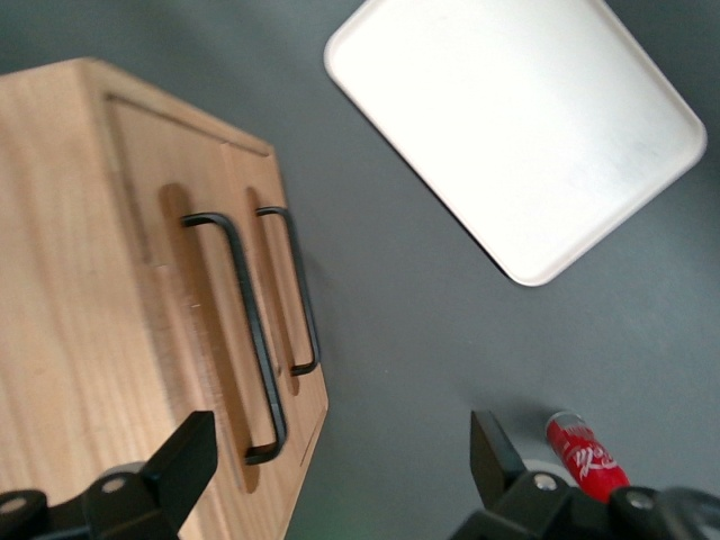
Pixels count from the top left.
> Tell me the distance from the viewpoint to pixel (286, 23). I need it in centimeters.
Approximately 50.3 cm.
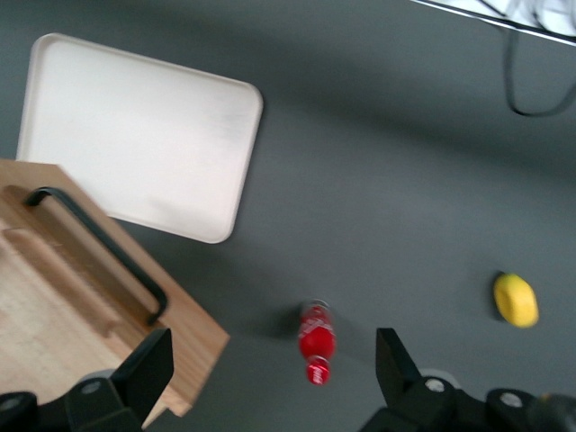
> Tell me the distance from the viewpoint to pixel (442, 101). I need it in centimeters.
Approximately 54.9 cm.
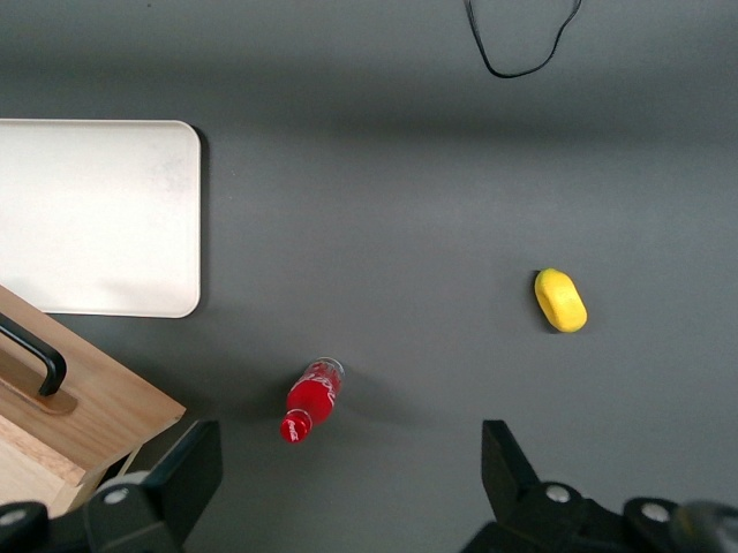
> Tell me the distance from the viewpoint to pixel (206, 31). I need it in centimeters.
Approximately 59.3 cm.
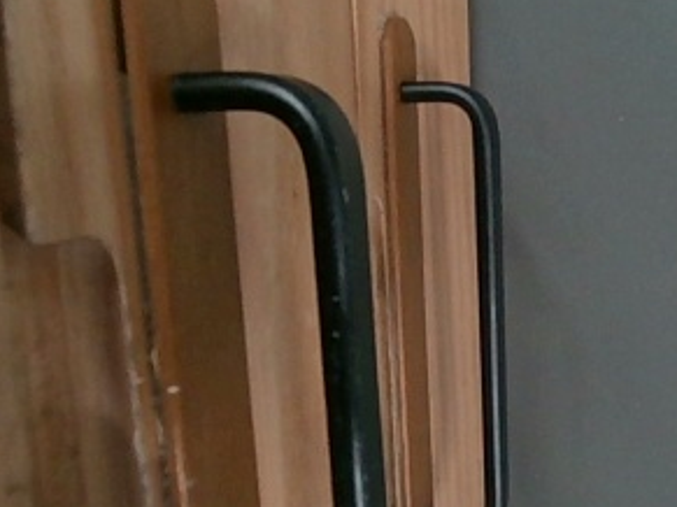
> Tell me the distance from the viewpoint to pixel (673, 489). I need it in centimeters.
Approximately 42.3 cm.
